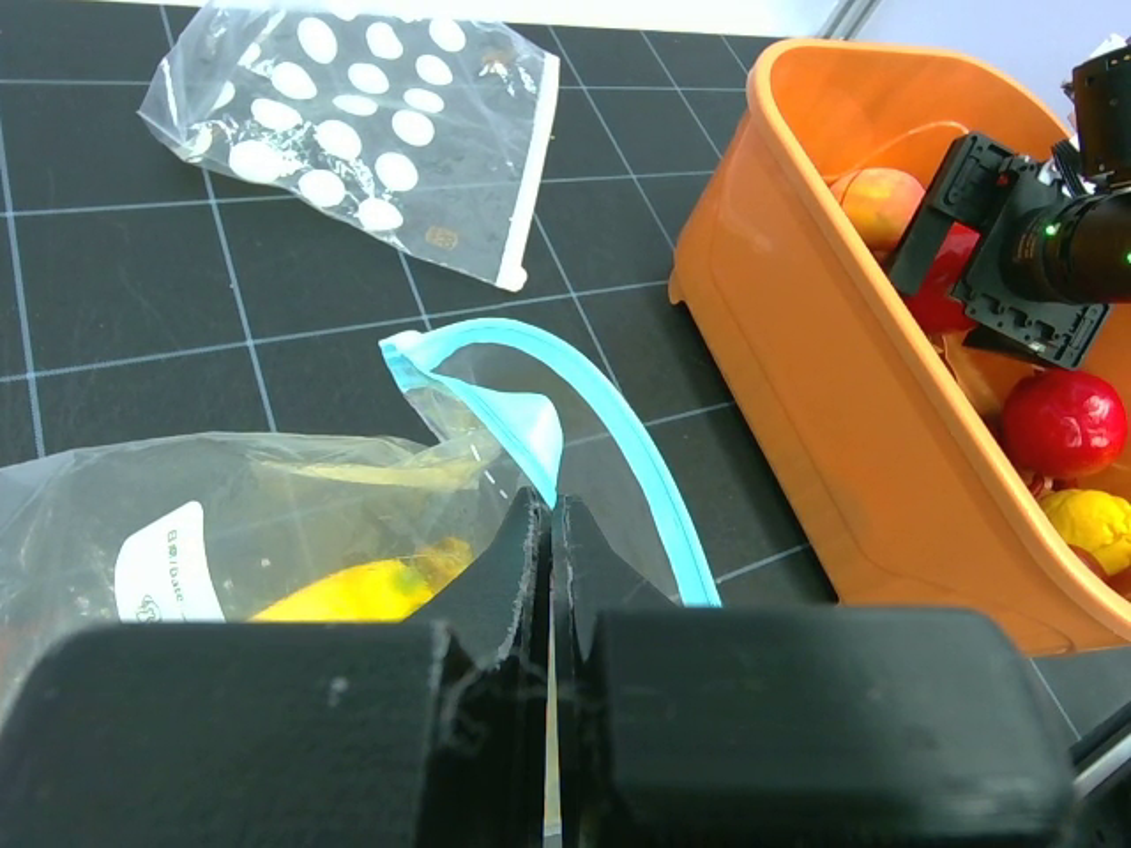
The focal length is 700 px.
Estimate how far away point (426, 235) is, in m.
0.464
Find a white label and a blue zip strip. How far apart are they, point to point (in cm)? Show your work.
White label: pixel (163, 582), depth ~ 31.2 cm
Blue zip strip: pixel (414, 354), depth ~ 20.3 cm
Offset in the image plane ~ 16.6 cm
Depth offset = 31.2 - 20.3 = 10.9 cm
Total distance = sqrt(offset in the image plane**2 + depth offset**2) = sqrt(16.6**2 + 10.9**2) = 19.9 cm
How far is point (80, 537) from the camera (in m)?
0.314
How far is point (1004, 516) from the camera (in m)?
0.301
